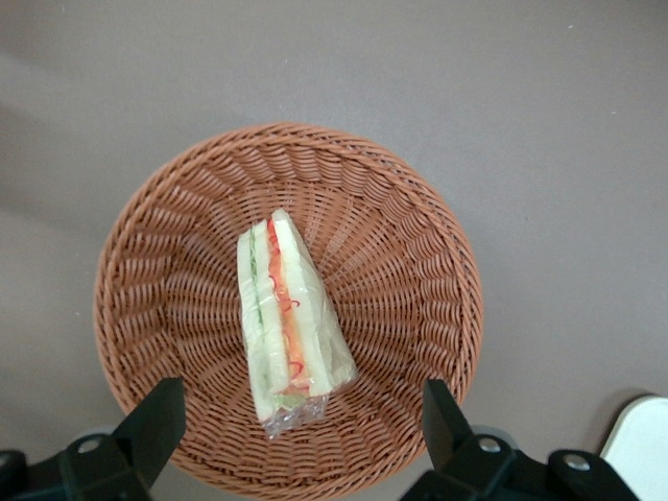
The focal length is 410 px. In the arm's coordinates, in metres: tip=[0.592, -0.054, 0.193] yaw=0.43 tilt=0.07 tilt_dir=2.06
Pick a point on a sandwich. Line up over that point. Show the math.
Sandwich: pixel (287, 318)
Going straight down, the gripper lands at: (317, 325)
Offset right in the picture ≈ -0.019 m
Offset up in the picture ≈ 0.003 m
Picture right, in the arm's axes = (cos(yaw), sin(yaw)) = (cos(0.43), sin(0.43)) = (0.909, 0.417)
Picture up, in the arm's axes = (-sin(yaw), cos(yaw)) = (-0.417, 0.909)
Move = offset right * picture right + offset up * picture up = -0.019 * (0.909, 0.417) + 0.003 * (-0.417, 0.909) = (-0.019, -0.005) m
Goal = tip + move = (0.592, -0.054) + (-0.019, -0.005) = (0.573, -0.059) m
Length of the move = sqrt((-0.019)^2 + (-0.005)^2) = 0.01965 m
Lined up before moving (within 0.02 m)? 0.01965 < 0.02, so yes
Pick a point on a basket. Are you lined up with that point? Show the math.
Basket: pixel (418, 261)
Going straight down, the gripper lands at: (317, 325)
Offset right in the picture ≈ 0.080 m
Offset up in the picture ≈ 0.030 m
Picture right, in the arm's axes = (cos(yaw), sin(yaw)) = (cos(0.43), sin(0.43)) = (0.909, 0.417)
Picture up, in the arm's axes = (-sin(yaw), cos(yaw)) = (-0.417, 0.909)
Move = offset right * picture right + offset up * picture up = 0.080 * (0.909, 0.417) + 0.030 * (-0.417, 0.909) = (0.060, 0.061) m
Goal = tip + move = (0.592, -0.054) + (0.060, 0.061) = (0.652, 0.007) m
Length of the move = sqrt(0.060^2 + 0.061^2) = 0.086 m
Lined up (within 0.02 m)? 0.086 >= 0.02, so no
